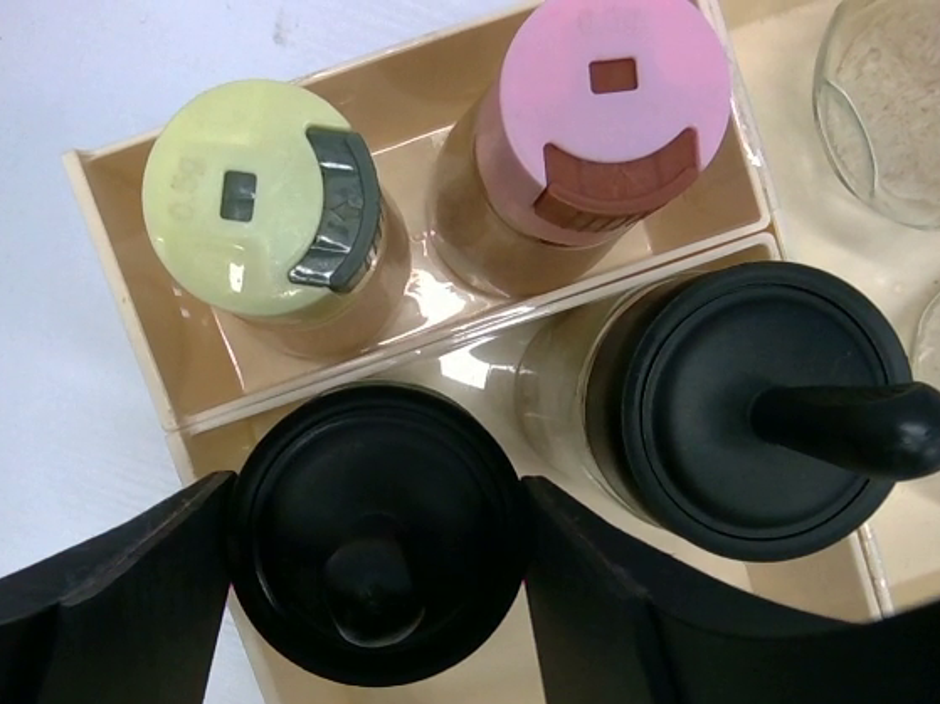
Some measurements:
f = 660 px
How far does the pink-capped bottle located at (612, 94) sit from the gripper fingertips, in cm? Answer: 9.5
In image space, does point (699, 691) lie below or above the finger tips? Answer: below
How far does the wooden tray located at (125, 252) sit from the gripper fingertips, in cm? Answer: 8.9
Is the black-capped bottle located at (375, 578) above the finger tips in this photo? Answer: no
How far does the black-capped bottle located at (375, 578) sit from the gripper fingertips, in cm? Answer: 4.6
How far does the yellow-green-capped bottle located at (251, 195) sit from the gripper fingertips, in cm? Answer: 6.8
